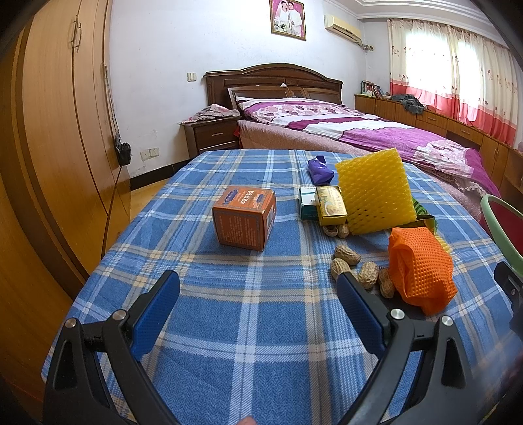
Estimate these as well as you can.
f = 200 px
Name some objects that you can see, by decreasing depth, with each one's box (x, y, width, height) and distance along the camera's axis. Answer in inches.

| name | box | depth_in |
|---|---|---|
| bed | [204, 64, 295, 157] | 67.9 |
| wooden nightstand | [182, 116, 59, 43] | 60.2 |
| purple plastic packet | [308, 155, 26, 31] | 11.8 |
| small teal box | [299, 186, 19, 35] | 8.7 |
| peanut | [323, 225, 15, 12] | 7.7 |
| peanut | [337, 223, 13, 16] | 7.6 |
| small yellow box | [315, 186, 32, 40] | 7.5 |
| yellow foam sheet | [336, 148, 80, 86] | 6.9 |
| brown cardboard box | [212, 186, 64, 65] | 6.8 |
| peanut | [334, 245, 27, 21] | 6.3 |
| peanut | [330, 258, 28, 23] | 6.0 |
| peanut | [359, 262, 20, 27] | 5.5 |
| peanut | [378, 268, 17, 30] | 5.1 |
| bed | [67, 149, 455, 276] | 4.7 |

